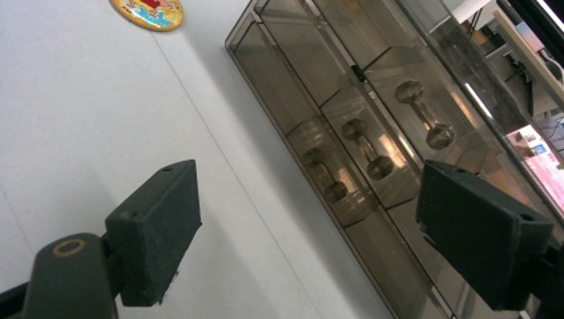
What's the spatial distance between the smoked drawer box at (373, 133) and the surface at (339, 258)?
80 mm
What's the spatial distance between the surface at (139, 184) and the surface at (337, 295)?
123 mm
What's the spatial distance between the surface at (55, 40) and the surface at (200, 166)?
92 mm
